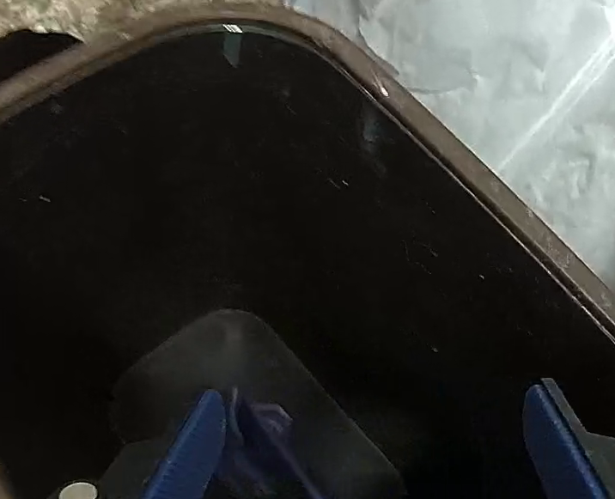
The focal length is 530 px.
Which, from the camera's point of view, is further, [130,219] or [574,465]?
[130,219]

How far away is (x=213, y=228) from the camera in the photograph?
352 mm

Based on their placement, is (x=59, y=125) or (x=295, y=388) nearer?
(x=59, y=125)

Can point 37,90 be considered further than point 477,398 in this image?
No

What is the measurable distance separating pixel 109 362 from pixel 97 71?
0.811 feet

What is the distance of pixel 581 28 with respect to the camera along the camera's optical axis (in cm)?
28.3

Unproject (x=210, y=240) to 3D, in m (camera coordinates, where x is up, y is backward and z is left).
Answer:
(0.006, -0.365, 0.068)

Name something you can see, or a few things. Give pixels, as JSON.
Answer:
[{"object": "crumpled purple wrapper", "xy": [295, 475]}]

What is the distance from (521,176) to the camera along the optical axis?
1.186 ft

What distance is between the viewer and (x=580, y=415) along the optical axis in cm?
19.3

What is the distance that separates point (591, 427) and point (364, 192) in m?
0.15

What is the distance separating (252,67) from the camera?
24.1cm

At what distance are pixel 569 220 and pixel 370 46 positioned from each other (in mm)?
236

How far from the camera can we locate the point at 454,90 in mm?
375

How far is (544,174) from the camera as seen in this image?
1.135 feet

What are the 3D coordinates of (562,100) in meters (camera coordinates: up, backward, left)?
(0.101, -0.314, -0.168)

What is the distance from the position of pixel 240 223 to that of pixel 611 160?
25.4cm

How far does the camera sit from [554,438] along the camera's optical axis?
9.0 centimetres
